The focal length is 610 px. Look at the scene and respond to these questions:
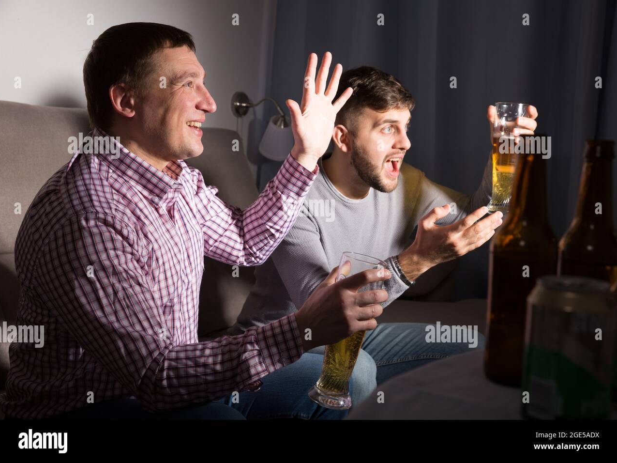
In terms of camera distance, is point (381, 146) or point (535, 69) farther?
point (535, 69)

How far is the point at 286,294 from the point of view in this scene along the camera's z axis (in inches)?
70.7

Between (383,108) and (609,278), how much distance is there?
1.33 m

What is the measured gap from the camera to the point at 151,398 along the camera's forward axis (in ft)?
3.30

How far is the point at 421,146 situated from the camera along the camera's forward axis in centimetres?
278

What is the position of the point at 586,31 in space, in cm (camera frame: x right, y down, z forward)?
(106, -76, 233)

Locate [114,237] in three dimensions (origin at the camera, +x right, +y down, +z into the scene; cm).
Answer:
(-34, 1, 107)

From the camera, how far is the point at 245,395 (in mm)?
1383

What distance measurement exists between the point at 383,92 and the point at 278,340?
1139 mm

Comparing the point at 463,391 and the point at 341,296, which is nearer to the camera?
the point at 463,391

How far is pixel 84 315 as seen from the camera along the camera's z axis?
1019mm

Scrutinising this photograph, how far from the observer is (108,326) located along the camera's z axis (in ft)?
3.29

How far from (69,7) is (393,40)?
4.92ft

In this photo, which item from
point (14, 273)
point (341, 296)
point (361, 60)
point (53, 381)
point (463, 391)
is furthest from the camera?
point (361, 60)

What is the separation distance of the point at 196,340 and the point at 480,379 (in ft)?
2.62

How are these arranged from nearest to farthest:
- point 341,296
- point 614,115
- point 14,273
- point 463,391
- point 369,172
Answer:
point 463,391
point 341,296
point 14,273
point 369,172
point 614,115

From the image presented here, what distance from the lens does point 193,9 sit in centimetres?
259

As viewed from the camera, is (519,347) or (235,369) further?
(235,369)

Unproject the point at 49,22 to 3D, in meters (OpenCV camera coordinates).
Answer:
(-0.84, -0.68, 1.97)

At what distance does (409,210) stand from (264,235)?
0.66m

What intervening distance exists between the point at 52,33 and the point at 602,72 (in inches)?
79.8

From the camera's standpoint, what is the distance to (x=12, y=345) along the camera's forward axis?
1.19m

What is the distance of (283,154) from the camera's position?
282 cm
